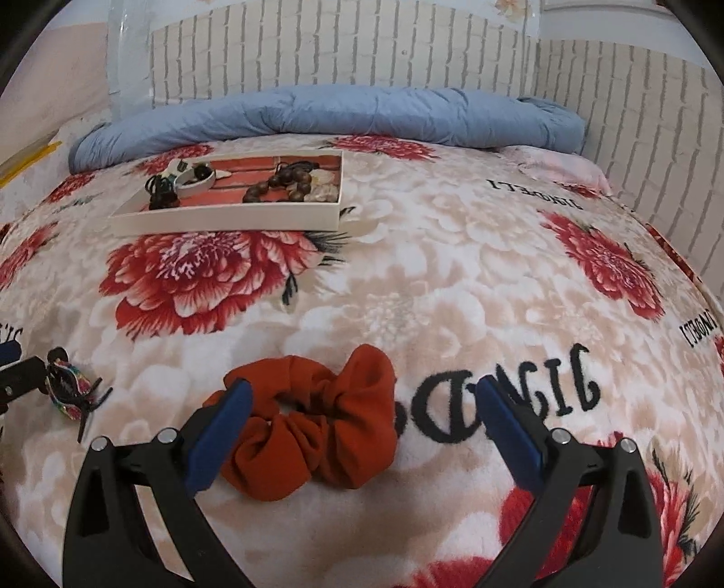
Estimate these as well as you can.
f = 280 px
Is the spot at pixel [328, 162] nearer the camera than the rolled blue quilt seen at [362, 113] is? Answer in JSON.
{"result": true}

Can you tell how far the plush beige blanket seen at [407, 281] is from the camera in cm? Answer in JSON.
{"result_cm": 24.1}

How much extra depth does the spot at pixel [564, 251] have over the spot at pixel [372, 375] in cm? Answer in JSON.
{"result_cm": 18.0}

In this picture, how far from the camera is the spot at pixel [217, 180] in cm? Answer in JSON.
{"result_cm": 40.4}

I'd like the distance from the camera to the spot at pixel [432, 367]. Report lengths in cm. Answer in JSON.
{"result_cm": 17.3}

Can you estimate how far the rolled blue quilt seen at [362, 113] is from the plush beige blanket seen at [407, 281] in cm? Answer in JSON.
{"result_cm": 66.3}

What's nearer the camera in this picture, the spot at pixel [309, 293] or the spot at pixel [315, 243]? Answer in JSON.
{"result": "spot at pixel [309, 293]"}

What is the Euclidean distance between the spot at pixel [309, 293] and the spot at pixel [328, 162] in cm? Answer in JSON.
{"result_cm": 33.4}

